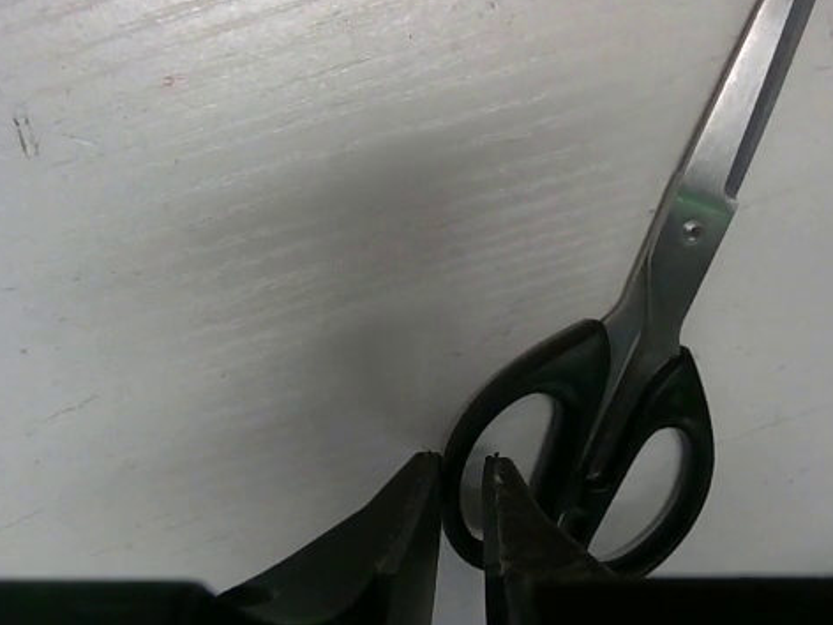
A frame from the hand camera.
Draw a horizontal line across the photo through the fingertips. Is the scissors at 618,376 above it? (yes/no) yes
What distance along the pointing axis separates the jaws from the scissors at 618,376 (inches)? about 0.8in
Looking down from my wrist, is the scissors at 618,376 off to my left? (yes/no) no
